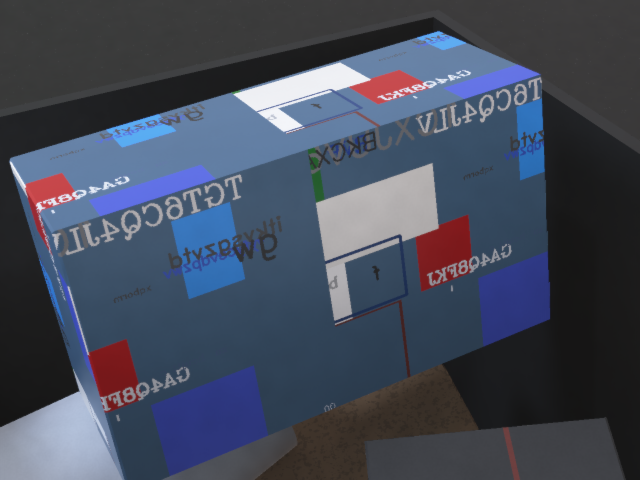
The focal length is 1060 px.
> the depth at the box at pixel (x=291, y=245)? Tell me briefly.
That's 33.2 cm.
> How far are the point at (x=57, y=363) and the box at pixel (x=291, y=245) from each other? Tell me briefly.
21.2 cm
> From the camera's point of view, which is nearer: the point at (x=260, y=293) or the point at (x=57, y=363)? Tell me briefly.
The point at (x=260, y=293), by the look of it.
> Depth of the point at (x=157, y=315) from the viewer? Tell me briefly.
About 32.1 cm from the camera.
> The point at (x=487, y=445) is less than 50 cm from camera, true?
Yes
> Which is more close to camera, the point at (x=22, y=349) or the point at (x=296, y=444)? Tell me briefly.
Looks like the point at (x=296, y=444).
